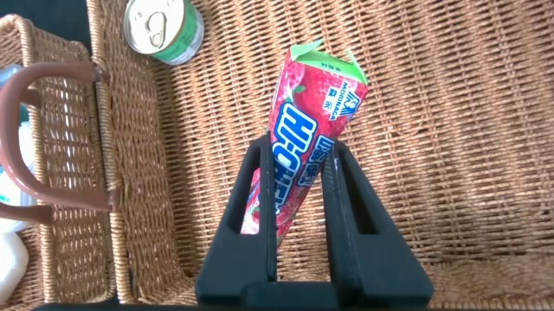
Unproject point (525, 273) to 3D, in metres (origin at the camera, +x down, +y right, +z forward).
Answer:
(0.065, 0.143, 0.158)

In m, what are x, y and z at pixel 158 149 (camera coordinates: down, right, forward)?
(-0.009, -0.111, 0.269)

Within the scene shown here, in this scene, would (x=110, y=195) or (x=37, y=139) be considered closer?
(x=110, y=195)

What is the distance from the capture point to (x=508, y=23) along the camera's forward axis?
0.192 m

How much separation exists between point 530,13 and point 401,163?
130 mm

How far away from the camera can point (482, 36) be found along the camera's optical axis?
19.7 cm

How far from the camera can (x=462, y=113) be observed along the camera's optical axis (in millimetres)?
198

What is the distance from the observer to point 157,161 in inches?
10.44

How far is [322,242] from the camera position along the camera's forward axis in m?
0.224

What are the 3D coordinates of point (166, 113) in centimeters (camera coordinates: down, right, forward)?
(-4.6, -10.9, 28.2)

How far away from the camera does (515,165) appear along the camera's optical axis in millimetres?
186

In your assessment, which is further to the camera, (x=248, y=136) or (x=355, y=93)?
(x=248, y=136)

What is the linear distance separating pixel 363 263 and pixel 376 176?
0.159 m

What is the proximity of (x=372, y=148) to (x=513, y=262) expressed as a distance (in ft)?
0.372

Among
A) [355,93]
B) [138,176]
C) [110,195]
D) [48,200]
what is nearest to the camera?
[355,93]

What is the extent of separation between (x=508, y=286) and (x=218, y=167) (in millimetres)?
216

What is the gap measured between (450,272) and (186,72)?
0.903 ft

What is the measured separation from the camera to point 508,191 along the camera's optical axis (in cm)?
18.6

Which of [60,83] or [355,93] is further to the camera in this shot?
[60,83]

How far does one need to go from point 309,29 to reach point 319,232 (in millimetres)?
170

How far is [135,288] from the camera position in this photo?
0.698ft

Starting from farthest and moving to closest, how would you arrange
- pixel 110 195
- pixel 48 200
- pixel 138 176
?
pixel 138 176, pixel 110 195, pixel 48 200

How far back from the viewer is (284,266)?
23.4 cm
